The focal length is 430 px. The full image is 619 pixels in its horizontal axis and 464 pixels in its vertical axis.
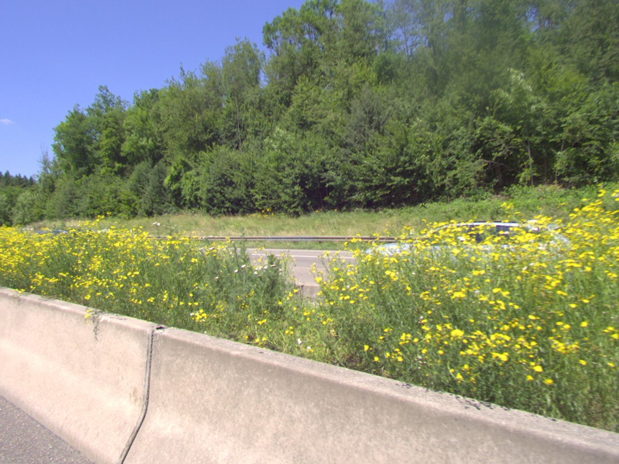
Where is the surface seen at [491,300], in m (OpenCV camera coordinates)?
(3.29, 1.21, 8.20)

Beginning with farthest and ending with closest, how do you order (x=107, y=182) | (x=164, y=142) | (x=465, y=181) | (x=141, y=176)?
(x=107, y=182) → (x=164, y=142) → (x=141, y=176) → (x=465, y=181)

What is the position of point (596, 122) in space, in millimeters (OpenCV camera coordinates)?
(16790, -6312, 26885)

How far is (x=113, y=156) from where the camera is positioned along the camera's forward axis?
57134 mm

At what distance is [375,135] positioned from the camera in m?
30.0

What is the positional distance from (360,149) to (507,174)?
33.0 feet

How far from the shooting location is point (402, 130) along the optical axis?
31.3 m

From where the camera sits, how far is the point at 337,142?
1356 inches

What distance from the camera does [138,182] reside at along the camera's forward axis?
50876 millimetres

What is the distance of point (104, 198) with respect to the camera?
54725 mm

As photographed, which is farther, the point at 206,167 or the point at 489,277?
the point at 206,167

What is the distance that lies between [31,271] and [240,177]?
3599cm

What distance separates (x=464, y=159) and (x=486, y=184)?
2370 mm

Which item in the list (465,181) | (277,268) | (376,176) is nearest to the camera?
(277,268)

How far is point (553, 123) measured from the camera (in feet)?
95.2

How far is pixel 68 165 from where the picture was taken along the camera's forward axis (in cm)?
6809

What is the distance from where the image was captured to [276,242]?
28298mm

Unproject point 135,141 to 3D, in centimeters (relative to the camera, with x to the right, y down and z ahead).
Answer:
(-2238, -1131, 5359)

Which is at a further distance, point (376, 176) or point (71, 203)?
point (71, 203)

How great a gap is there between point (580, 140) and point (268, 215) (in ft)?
78.5

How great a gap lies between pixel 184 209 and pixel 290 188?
15333 millimetres

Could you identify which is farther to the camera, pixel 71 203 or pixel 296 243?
pixel 71 203

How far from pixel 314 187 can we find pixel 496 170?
43.2 feet
